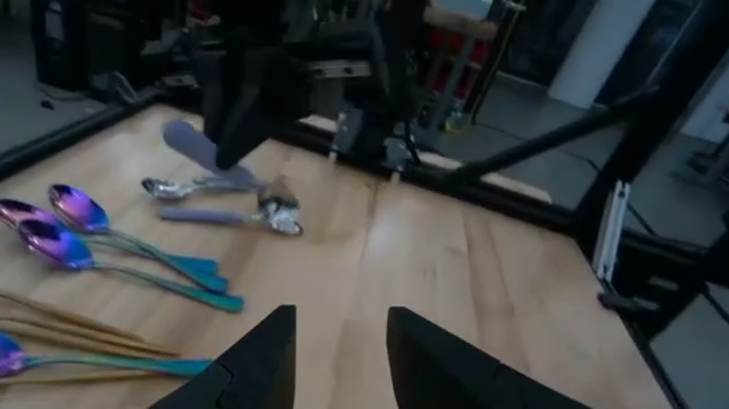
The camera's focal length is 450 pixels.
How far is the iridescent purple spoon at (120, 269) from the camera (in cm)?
38.2
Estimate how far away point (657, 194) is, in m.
3.630
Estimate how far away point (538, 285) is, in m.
0.574
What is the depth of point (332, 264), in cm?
49.7
